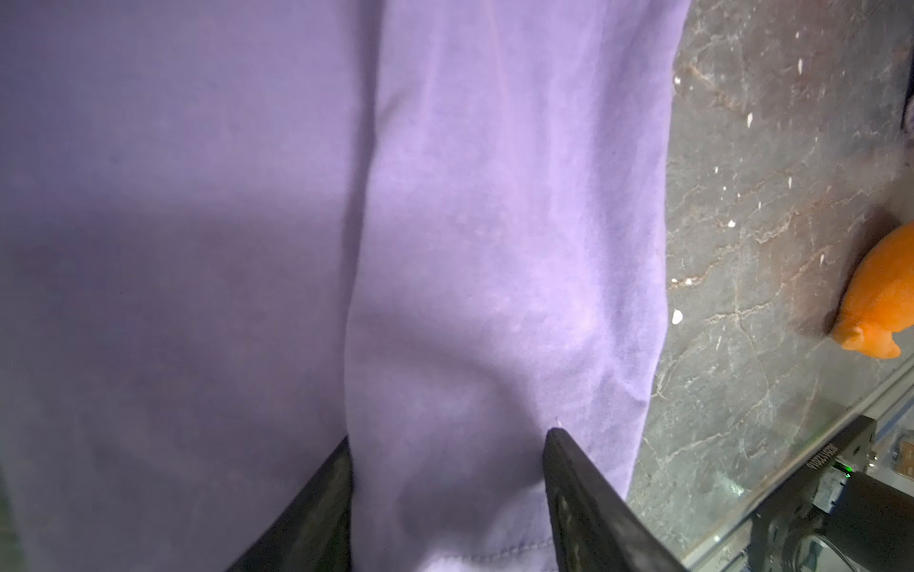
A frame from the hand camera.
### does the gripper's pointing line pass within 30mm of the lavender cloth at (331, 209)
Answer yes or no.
No

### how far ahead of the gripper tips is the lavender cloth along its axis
Approx. 18mm

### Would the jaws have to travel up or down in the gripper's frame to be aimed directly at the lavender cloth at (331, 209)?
Up

